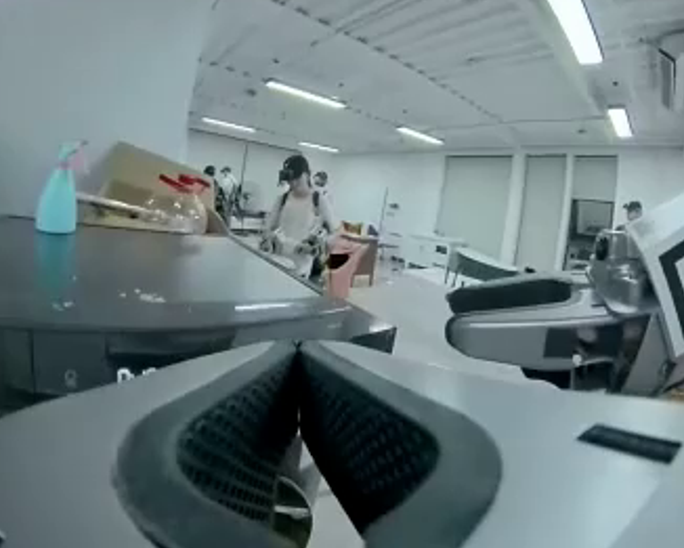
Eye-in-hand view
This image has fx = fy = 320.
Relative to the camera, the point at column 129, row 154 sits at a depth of 50 in.
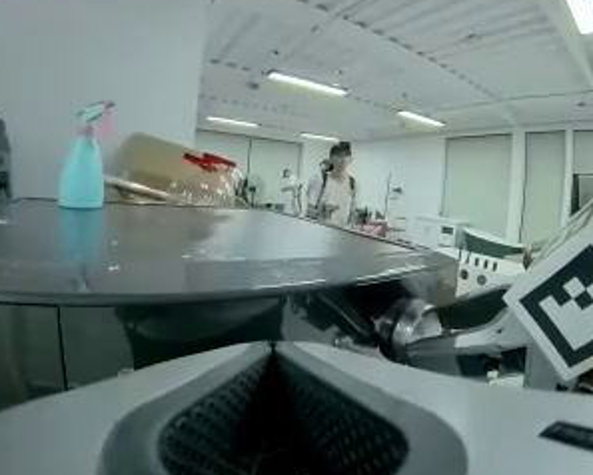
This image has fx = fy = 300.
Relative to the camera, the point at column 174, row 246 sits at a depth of 11 in.
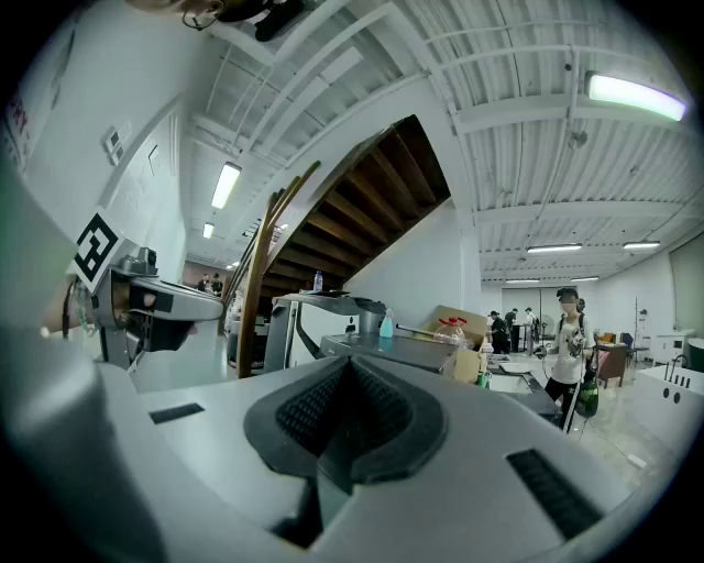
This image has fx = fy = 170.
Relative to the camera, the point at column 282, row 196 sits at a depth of 70 in.
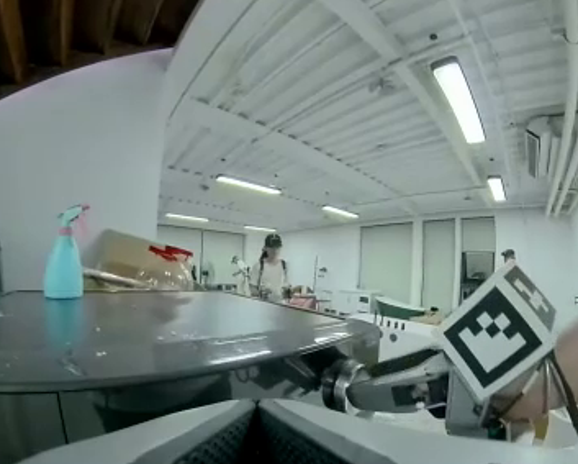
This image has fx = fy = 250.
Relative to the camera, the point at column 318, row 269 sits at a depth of 221 in.
